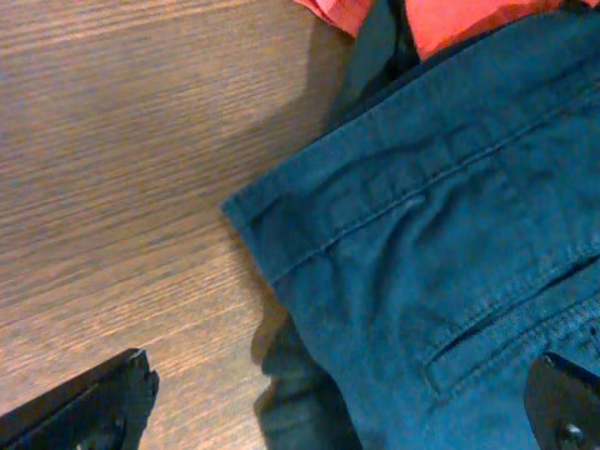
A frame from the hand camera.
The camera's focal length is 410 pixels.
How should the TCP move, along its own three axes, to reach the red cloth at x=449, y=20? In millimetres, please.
Right: 46 mm; up: 78 mm; forward: 120 mm
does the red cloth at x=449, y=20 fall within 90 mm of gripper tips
Nope
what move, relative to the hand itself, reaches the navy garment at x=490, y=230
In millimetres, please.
Right: 57 mm; up: 5 mm; forward: 67 mm
